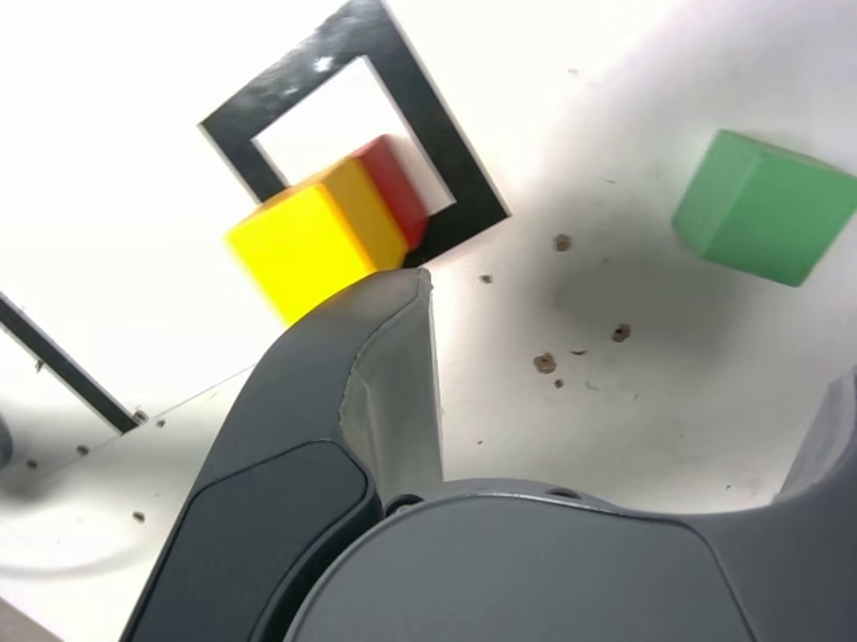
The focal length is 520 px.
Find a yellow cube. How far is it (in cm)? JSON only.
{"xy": [326, 233], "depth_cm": 16.0}
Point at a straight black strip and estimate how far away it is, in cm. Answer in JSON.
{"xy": [24, 331], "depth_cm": 30.7}
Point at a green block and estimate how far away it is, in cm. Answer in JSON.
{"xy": [763, 210], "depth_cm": 17.5}
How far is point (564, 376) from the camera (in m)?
0.269
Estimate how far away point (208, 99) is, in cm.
22.5
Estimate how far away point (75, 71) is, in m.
0.227
